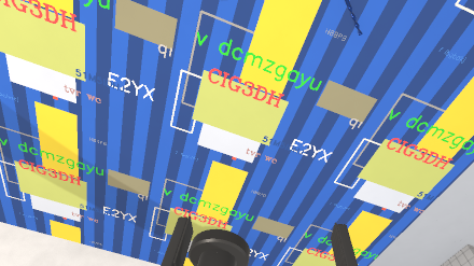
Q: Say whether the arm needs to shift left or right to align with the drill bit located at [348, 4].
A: Right, as far as I can tell.
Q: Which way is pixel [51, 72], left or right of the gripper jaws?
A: Left, as far as I can tell.
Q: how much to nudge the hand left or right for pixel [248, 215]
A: Close to 2.5 cm left.
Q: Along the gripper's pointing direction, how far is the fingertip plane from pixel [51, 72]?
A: 17.7 cm along the approach axis.
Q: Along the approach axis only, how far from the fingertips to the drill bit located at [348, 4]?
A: About 16.7 cm.
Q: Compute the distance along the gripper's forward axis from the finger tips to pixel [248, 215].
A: 16.1 cm ahead.
